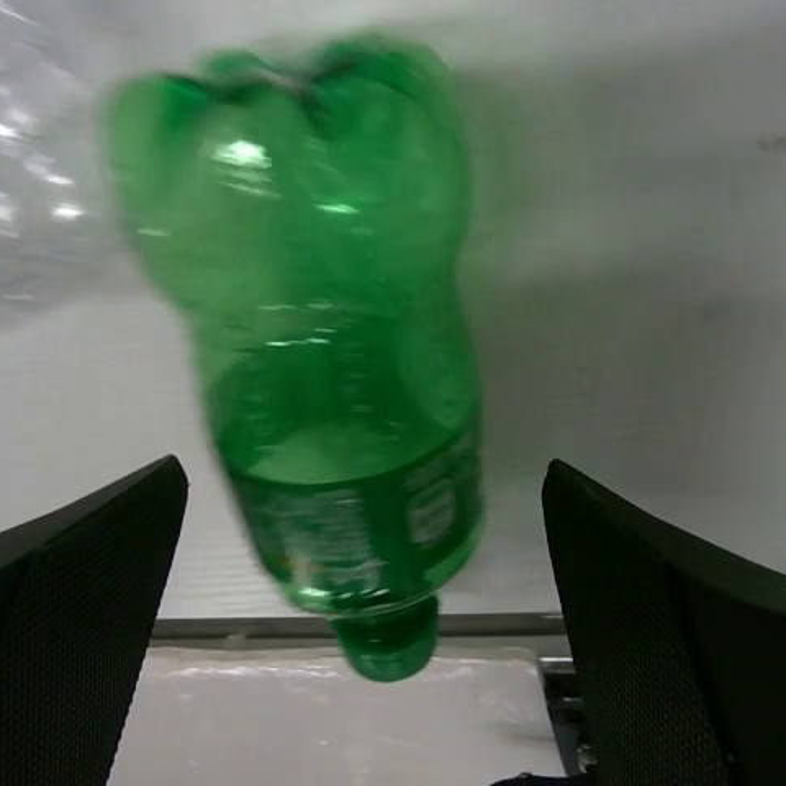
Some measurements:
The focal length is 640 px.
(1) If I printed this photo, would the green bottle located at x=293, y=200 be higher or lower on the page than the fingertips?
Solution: In the photo, the green bottle located at x=293, y=200 appears higher than the fingertips.
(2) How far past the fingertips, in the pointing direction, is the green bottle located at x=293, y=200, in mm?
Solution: Around 12 mm forward.
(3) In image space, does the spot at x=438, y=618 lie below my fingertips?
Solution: Yes.
